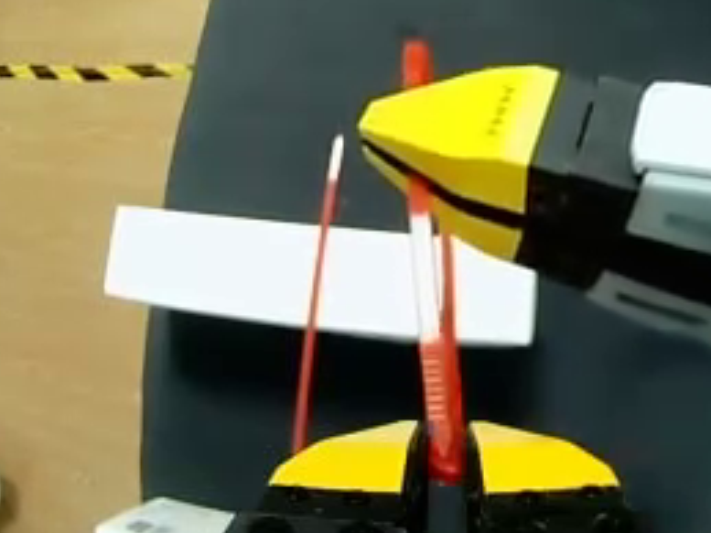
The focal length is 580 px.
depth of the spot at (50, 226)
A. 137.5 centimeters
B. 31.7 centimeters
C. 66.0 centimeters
A.
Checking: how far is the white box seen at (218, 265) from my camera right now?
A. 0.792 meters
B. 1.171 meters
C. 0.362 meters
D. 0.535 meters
C.
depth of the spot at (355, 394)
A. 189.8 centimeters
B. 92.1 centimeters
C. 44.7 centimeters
C.
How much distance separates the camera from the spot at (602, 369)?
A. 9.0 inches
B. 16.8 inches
B.
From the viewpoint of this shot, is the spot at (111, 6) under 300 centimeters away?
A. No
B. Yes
B.
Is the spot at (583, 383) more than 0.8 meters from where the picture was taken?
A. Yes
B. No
B.
